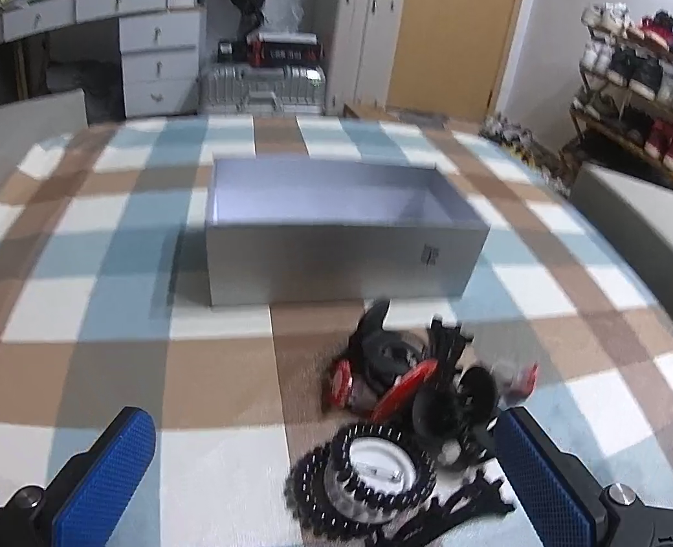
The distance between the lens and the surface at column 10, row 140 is 34.5 centimetres.
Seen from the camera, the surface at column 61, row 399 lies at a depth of 17.5 centimetres.
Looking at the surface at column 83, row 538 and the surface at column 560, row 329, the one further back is the surface at column 560, row 329.
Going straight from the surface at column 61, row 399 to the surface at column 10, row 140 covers 38.1 centimetres.
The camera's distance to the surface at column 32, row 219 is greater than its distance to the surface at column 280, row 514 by 14.6 centimetres.
